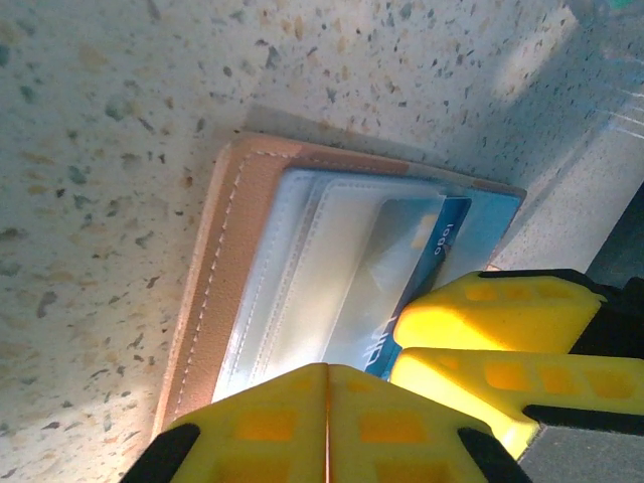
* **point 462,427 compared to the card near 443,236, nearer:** Point 462,427.
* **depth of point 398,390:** 0.076 metres.
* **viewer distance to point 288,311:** 0.093 metres.
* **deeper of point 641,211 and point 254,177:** Point 641,211.
